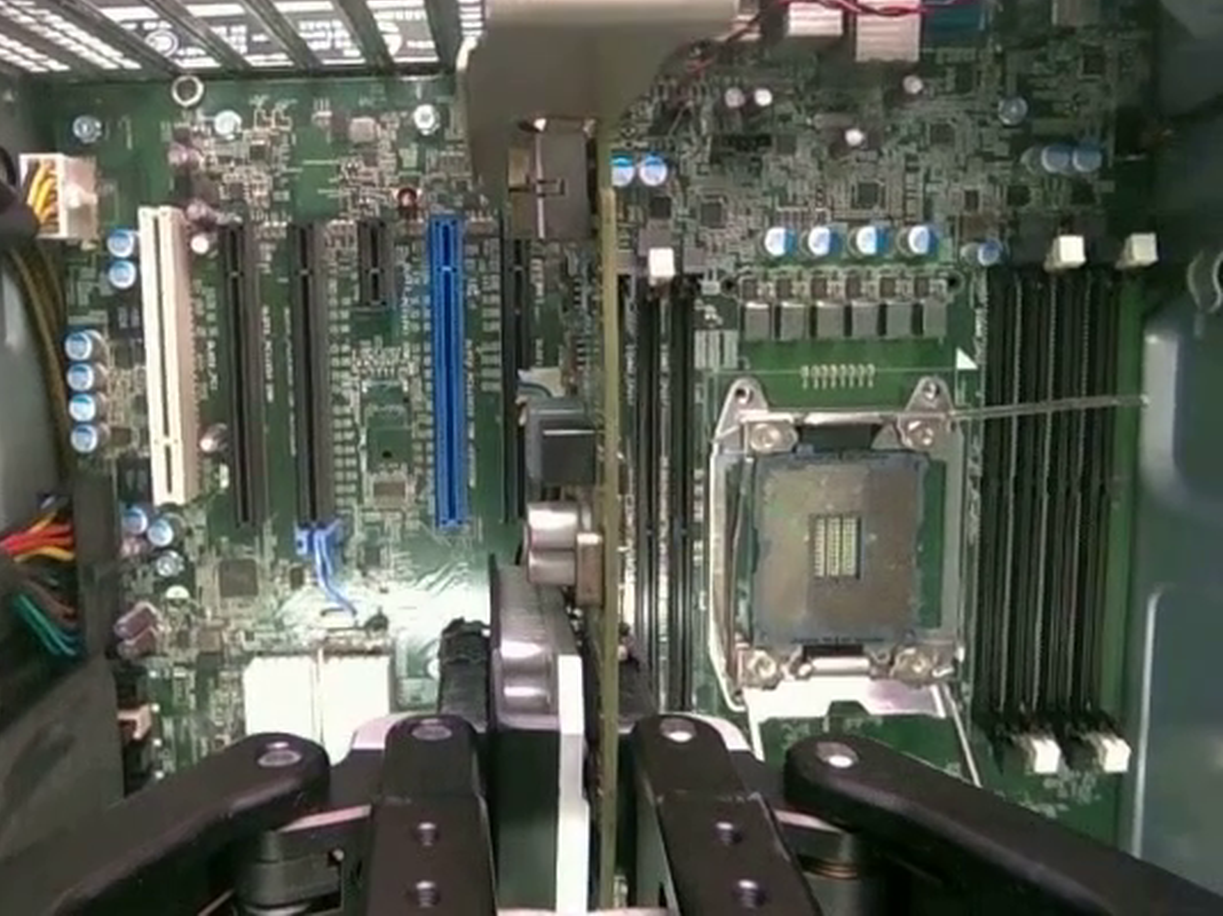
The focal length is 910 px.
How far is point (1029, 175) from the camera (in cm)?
26.2
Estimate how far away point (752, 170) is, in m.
0.26
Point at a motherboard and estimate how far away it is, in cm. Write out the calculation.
Location: (880, 257)
Endpoints: (75, 418), (1133, 408)
Apparent size = √((1133 - 75)² + (418 - 408)²) = 1058 px
True size ≈ 31.5 cm
Depth = focal length · true size / apparent size = 910 · 31.5 / 1058 = 27.1 cm
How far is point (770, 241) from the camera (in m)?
0.26
